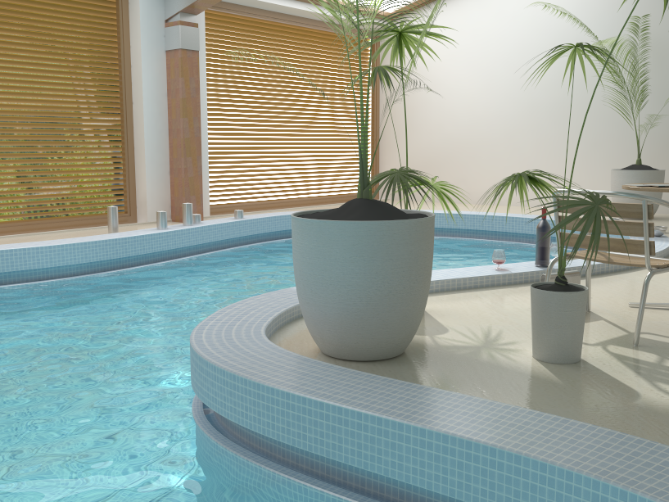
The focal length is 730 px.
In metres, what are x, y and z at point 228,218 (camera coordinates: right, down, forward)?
(-1.34, -0.41, 9.13)

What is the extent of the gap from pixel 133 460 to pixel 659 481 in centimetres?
188

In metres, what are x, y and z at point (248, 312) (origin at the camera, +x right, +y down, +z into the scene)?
(-0.46, 0.33, 3.87)

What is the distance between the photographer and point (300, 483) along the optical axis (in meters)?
2.64

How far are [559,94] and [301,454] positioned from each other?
31.6 feet

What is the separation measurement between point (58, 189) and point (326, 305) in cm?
658

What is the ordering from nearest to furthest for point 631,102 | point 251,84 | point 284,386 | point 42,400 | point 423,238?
point 284,386
point 423,238
point 42,400
point 631,102
point 251,84

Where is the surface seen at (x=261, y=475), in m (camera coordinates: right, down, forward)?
(-0.27, 0.83, 2.70)

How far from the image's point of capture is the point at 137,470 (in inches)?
108

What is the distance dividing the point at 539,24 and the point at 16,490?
10561 millimetres

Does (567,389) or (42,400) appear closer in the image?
(567,389)

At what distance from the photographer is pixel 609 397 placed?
2.79 m

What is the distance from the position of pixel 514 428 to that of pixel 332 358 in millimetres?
1184

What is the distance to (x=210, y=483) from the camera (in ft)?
8.64

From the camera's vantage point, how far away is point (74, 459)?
2.83m

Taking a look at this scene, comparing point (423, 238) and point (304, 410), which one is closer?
point (304, 410)

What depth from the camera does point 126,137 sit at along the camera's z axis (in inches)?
361

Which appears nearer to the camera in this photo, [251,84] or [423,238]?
[423,238]

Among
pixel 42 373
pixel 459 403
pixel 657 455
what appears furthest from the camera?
pixel 42 373

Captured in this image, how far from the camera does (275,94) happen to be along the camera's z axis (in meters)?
11.5

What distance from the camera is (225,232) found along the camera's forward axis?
28.4 feet

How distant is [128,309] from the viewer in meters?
5.47

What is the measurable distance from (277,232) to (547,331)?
6684 mm
